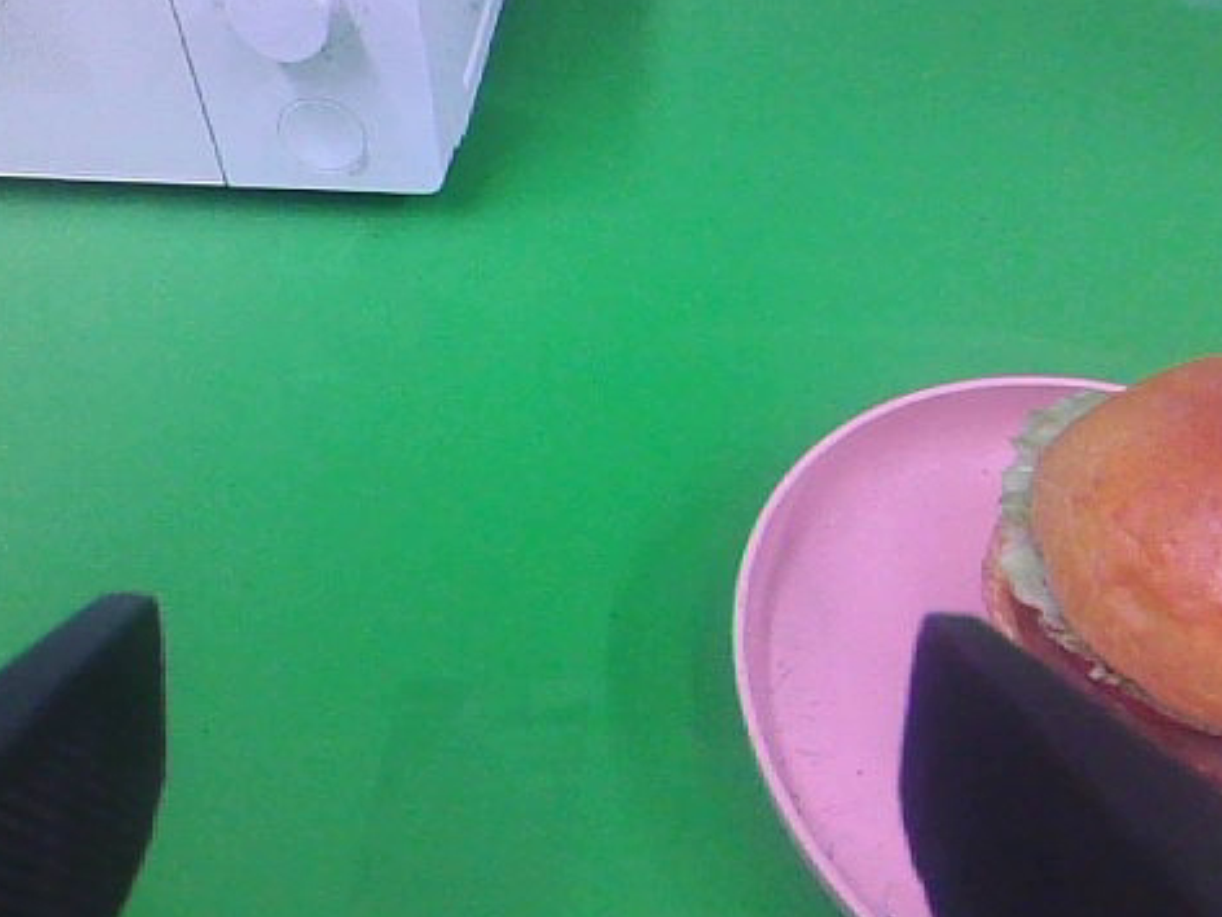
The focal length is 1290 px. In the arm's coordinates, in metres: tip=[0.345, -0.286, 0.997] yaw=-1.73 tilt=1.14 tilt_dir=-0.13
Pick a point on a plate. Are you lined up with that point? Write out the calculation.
Plate: pixel (855, 612)
Spot straight below the gripper: below the image
Offset right in the image: about 0.085 m
Offset up in the image: about 0.156 m
Image right, in the arm's axes = (cos(yaw), sin(yaw)) = (cos(-1.73), sin(-1.73)) = (-0.159, -0.987)
Image up, in the arm's axes = (-sin(yaw), cos(yaw)) = (0.987, -0.159)
Move = offset right * image right + offset up * image up = 0.085 * (-0.159, -0.987) + 0.156 * (0.987, -0.159) = (0.140, -0.109) m
New position = tip + move = (0.345, -0.286) + (0.140, -0.109) = (0.485, -0.395) m
Distance to move = sqrt(0.140^2 + (-0.109)^2) = 0.177 m
Lined up (within 0.02 m)? 0.177 >= 0.02, so no
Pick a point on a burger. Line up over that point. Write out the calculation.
Burger: pixel (1207, 534)
Spot straight below the gripper: below the image
Offset right in the image: about 0.139 m
Offset up in the image: about 0.106 m
Image right, in the arm's axes = (cos(yaw), sin(yaw)) = (cos(-1.73), sin(-1.73)) = (-0.159, -0.987)
Image up, in the arm's axes = (-sin(yaw), cos(yaw)) = (0.987, -0.159)
Move = offset right * image right + offset up * image up = 0.139 * (-0.159, -0.987) + 0.106 * (0.987, -0.159) = (0.083, -0.154) m
New position = tip + move = (0.345, -0.286) + (0.083, -0.154) = (0.428, -0.440) m
Distance to move = sqrt(0.083^2 + (-0.154)^2) = 0.175 m
Lined up to begin with (within 0.02 m)? 0.175 >= 0.02, so no
